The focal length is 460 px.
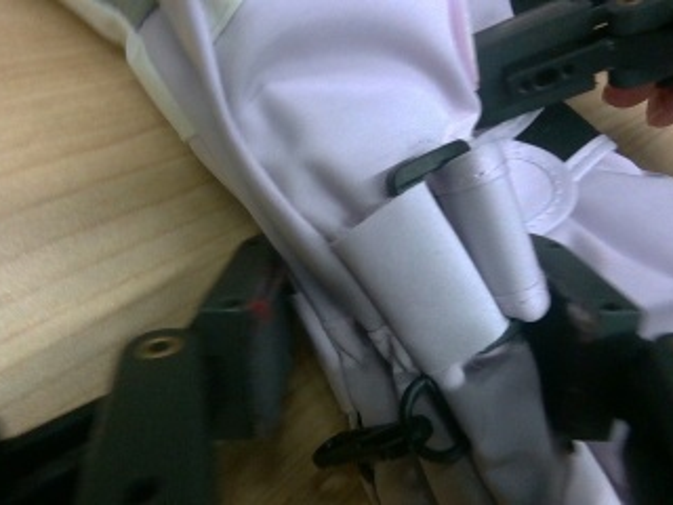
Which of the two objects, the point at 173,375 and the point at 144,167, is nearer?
the point at 173,375

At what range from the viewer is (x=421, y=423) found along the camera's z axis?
0.082 metres

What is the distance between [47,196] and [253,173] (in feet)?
0.176

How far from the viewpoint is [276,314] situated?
83mm

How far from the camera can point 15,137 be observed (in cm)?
10.4

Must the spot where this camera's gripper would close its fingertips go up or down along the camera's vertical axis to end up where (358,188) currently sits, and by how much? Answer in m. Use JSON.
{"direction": "up", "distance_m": 0.018}

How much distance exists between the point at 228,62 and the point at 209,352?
4.9 cm

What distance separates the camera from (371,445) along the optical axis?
8.5 cm

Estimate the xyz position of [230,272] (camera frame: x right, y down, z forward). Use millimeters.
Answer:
(-19, 4, 84)

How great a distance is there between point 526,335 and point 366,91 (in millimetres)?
52

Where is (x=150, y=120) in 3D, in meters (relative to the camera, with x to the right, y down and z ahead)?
(-0.047, -0.034, 0.118)

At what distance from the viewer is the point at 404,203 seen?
7.3cm

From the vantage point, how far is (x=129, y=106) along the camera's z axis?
118mm

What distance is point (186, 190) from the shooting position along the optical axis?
115mm

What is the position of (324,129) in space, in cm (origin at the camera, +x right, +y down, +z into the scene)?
(-0.2, -2.1, 7.8)

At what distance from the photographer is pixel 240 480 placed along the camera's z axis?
0.091 m

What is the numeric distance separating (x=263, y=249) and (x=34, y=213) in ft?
0.169

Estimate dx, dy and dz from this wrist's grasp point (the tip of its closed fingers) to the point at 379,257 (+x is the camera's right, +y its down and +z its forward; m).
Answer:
(-0.007, -0.007, -0.038)

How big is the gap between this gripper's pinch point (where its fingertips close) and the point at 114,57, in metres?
0.093

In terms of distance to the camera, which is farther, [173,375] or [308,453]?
[308,453]

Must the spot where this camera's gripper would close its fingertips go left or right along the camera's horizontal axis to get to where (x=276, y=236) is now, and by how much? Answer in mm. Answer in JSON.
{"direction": "left", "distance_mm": 26}

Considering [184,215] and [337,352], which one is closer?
[337,352]

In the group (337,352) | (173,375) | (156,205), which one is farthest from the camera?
(156,205)

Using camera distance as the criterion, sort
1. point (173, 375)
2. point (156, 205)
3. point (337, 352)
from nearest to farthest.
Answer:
point (173, 375)
point (337, 352)
point (156, 205)

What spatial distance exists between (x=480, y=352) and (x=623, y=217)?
0.118 m

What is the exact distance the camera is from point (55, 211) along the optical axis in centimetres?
10.2
